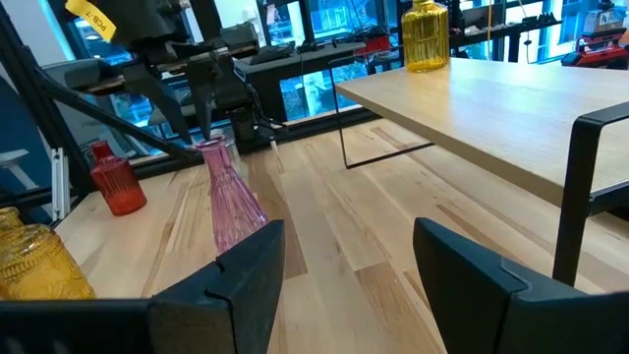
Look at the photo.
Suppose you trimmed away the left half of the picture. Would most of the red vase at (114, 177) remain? No.
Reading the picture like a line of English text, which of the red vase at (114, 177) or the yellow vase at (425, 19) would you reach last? The yellow vase.
